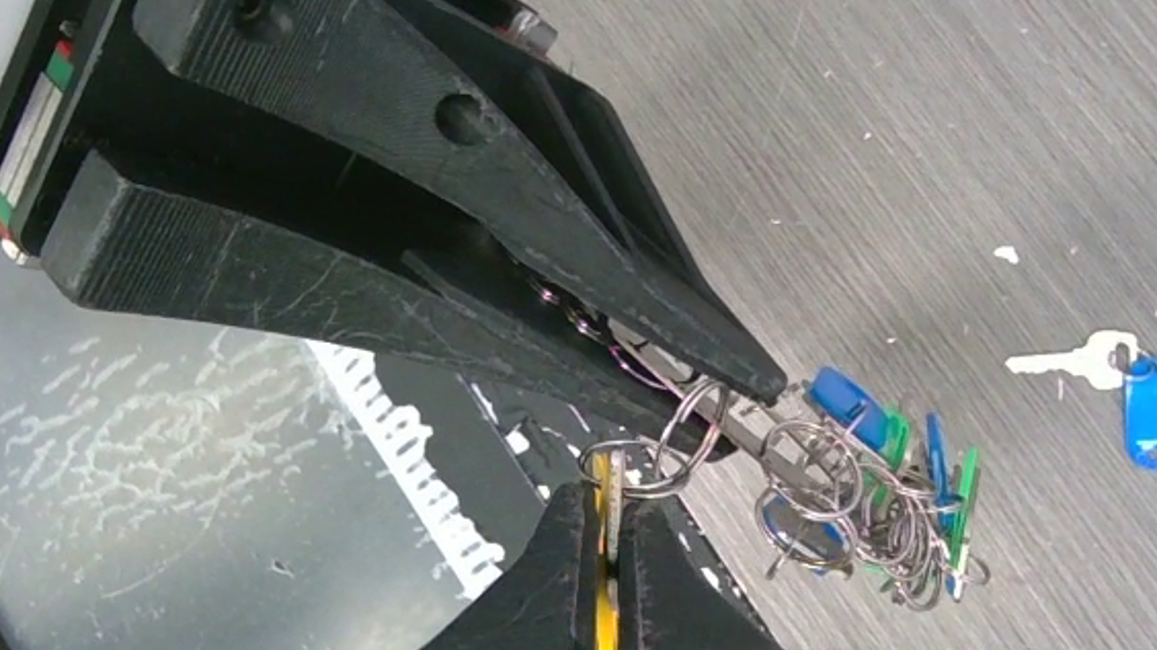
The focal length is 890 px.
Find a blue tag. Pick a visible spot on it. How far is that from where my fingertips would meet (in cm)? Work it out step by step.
Where the fingertips would meet: pixel (613, 511), depth: about 14.9 cm
Blue tag: pixel (1151, 380), depth: about 38.4 cm
Forward = object depth - fingertip depth = 38.4 - 14.9 = 23.5 cm
Right of the fingertips: about 23.0 cm
Down from the fingertips: about -2.8 cm
Straight-line distance = sqrt(forward^2 + right^2 + down^2) = sqrt(23.5^2 + 23.0^2 + (-2.8)^2) = 33.0 cm
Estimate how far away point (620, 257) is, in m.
0.154
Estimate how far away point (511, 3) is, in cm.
18.3
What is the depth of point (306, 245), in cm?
13.7
